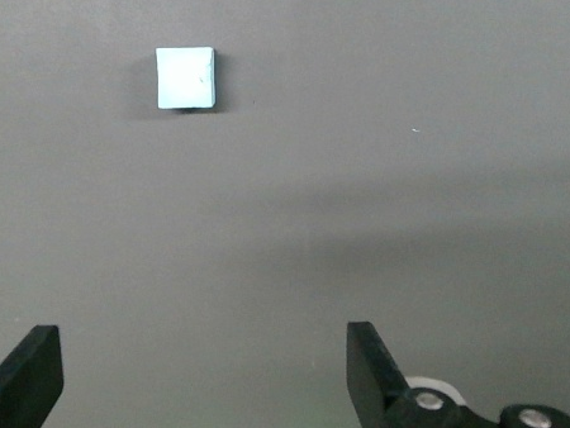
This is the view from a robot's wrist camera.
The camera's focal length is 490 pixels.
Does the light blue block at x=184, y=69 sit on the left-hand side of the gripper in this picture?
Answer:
Yes
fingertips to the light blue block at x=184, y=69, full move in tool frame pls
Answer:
4.5 cm to the left, 13.6 cm up and 35.8 cm forward
